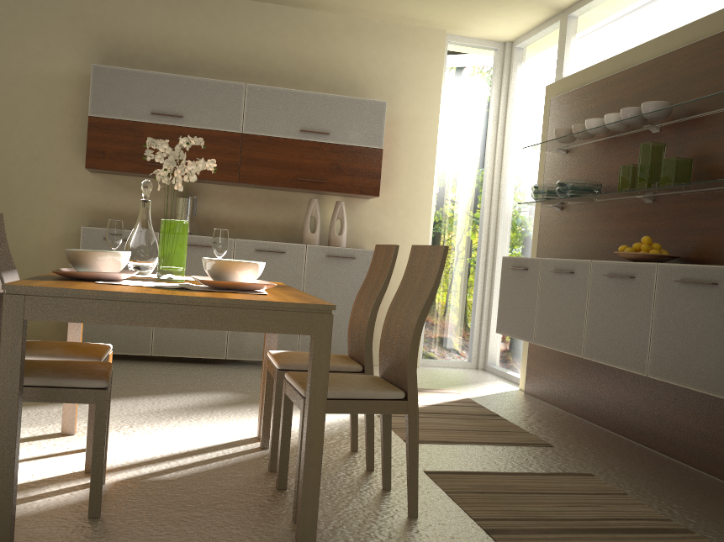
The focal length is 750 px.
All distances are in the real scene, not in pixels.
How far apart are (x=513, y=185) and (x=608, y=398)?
251 cm

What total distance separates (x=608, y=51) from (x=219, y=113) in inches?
114

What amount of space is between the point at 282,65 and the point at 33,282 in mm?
4358

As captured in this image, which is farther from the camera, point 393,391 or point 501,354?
point 501,354

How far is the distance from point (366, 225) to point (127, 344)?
2.23 metres

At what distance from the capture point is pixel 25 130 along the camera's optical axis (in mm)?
5844

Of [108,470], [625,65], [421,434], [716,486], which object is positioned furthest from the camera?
[625,65]

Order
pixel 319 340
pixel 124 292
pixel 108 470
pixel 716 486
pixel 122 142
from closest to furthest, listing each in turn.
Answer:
pixel 124 292 < pixel 319 340 < pixel 108 470 < pixel 716 486 < pixel 122 142

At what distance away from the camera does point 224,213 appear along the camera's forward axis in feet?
20.4

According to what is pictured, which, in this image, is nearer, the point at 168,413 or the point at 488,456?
the point at 488,456

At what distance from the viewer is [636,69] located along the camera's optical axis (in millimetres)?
4617

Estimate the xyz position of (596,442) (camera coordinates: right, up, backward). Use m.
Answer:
(1.34, -0.98, -4.26)

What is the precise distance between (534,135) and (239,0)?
106 inches

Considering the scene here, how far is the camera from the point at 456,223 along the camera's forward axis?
6.83 meters

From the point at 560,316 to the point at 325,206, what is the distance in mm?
2523

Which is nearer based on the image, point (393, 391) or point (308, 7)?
point (393, 391)

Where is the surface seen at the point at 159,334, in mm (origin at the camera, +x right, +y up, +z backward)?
(-1587, -494, -5806)

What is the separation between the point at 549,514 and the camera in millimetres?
2913

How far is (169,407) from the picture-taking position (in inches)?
168

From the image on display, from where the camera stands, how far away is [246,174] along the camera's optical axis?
233 inches

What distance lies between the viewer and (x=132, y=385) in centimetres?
482

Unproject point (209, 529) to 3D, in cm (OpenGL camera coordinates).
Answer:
(-51, -87, -247)

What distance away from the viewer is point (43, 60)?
19.2 feet
